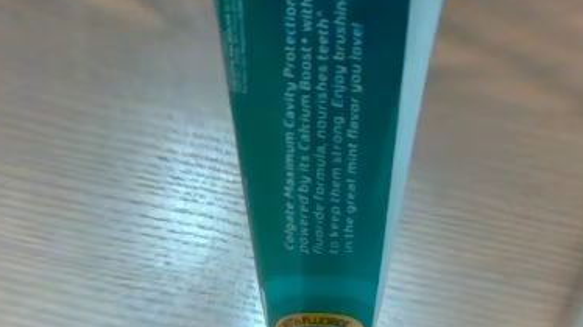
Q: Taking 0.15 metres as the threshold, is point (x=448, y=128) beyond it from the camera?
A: Yep
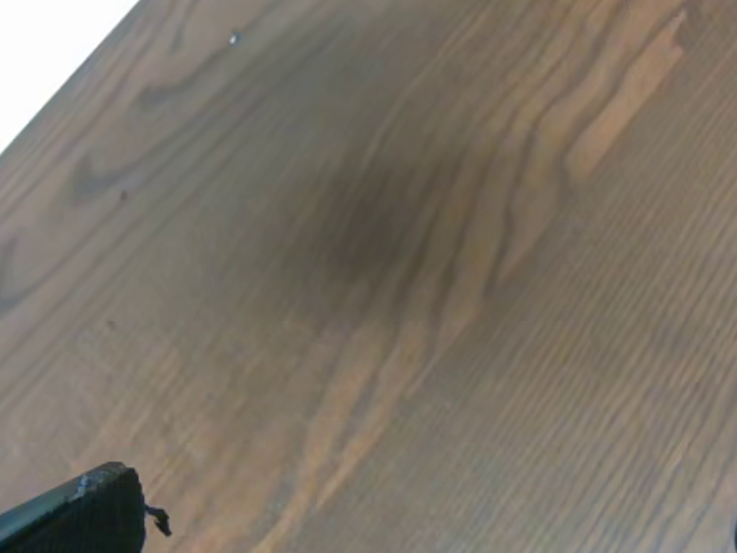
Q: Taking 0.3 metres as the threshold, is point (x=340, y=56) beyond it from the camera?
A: Yep
